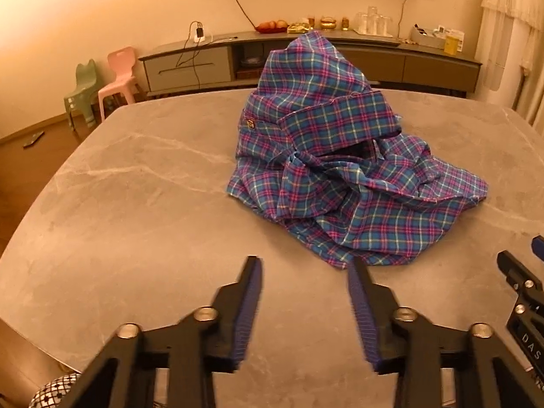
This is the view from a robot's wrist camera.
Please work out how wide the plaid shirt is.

194 mm wide.

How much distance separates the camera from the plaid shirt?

Estimated at 310 mm.

